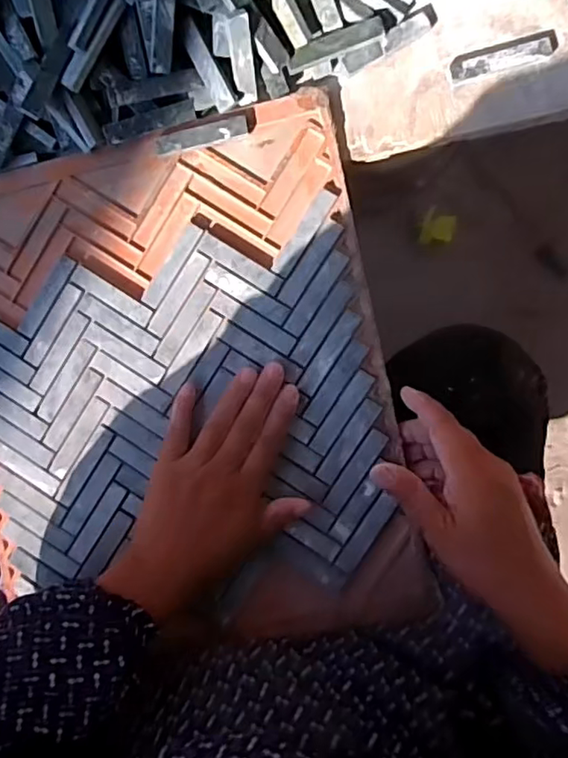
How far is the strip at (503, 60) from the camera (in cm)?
37.3
